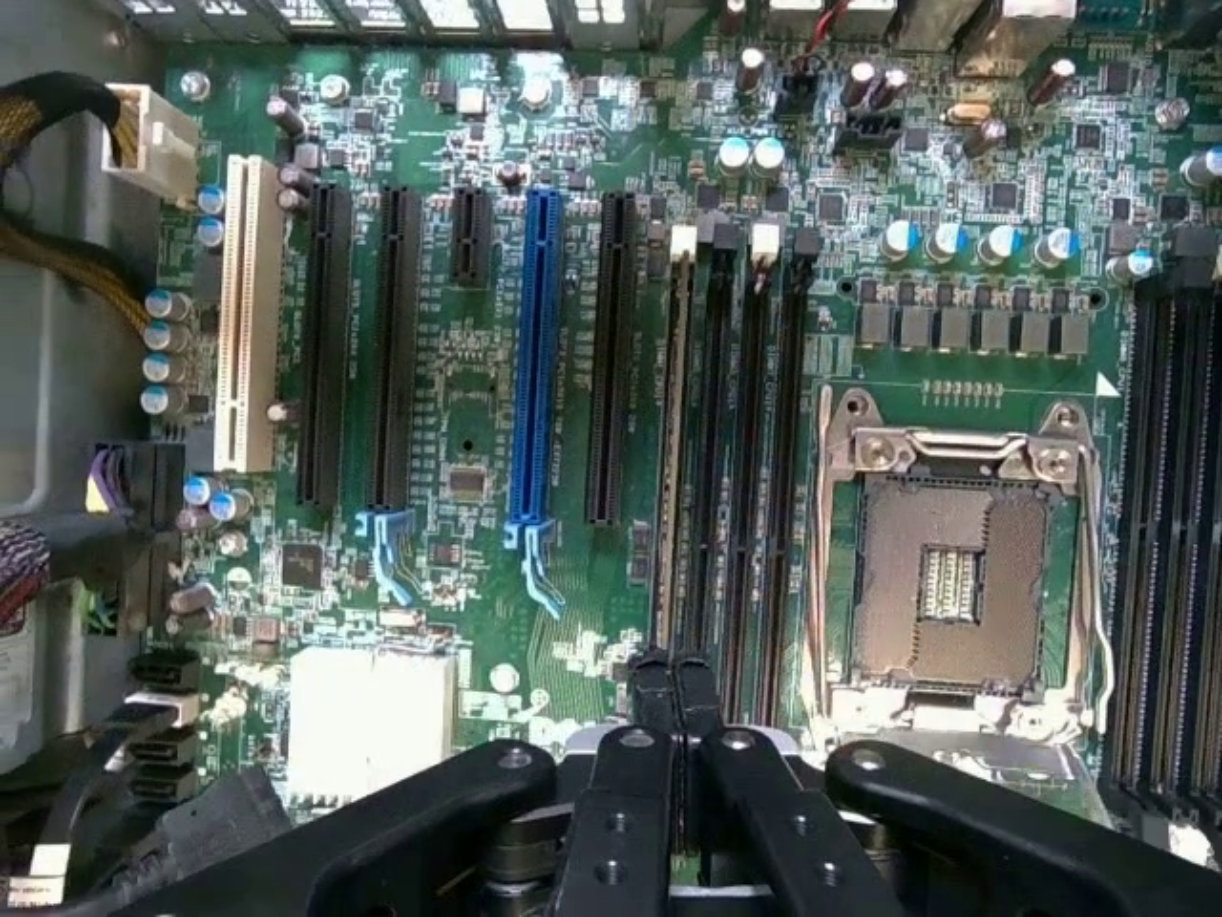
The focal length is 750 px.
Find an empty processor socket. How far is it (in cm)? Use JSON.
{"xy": [951, 572], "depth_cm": 20.2}
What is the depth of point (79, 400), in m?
0.20
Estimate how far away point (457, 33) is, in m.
0.20
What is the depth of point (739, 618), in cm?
20.5
